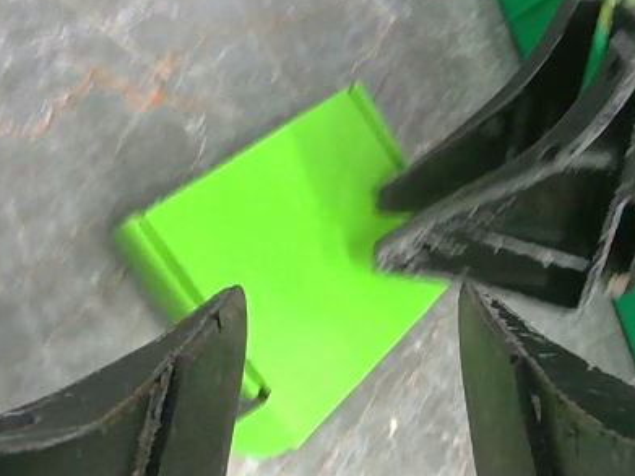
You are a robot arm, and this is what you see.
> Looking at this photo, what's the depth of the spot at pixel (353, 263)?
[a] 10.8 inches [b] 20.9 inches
a
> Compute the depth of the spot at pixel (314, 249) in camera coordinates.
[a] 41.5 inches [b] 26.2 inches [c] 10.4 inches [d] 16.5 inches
c
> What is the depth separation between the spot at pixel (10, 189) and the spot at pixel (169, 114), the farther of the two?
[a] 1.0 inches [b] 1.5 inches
b
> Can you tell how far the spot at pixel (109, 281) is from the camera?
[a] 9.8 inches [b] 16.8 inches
a
